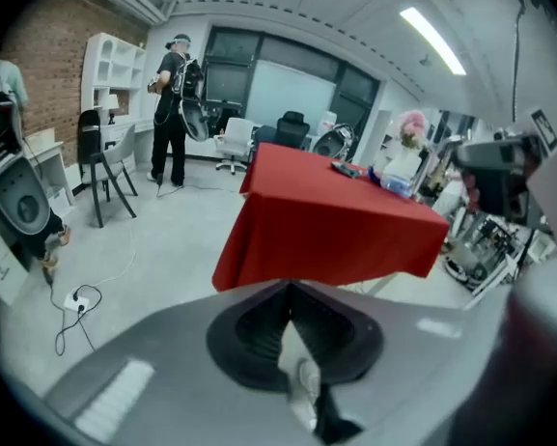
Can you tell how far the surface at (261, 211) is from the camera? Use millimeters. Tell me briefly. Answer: The surface at (261, 211) sits 248 millimeters from the camera.
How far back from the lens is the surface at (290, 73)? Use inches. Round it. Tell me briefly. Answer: The z-distance from the camera to the surface at (290, 73) is 77 inches.
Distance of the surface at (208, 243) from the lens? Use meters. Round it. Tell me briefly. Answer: Looking through the camera, the surface at (208, 243) is about 1.10 meters away.
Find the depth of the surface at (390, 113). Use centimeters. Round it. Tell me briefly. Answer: The surface at (390, 113) lies at roughly 193 centimeters from the camera.
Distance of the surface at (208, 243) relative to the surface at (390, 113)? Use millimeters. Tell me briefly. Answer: The estimated distance from the surface at (208, 243) to the surface at (390, 113) is 3663 millimeters.
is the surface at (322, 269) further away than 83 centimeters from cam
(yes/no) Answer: no
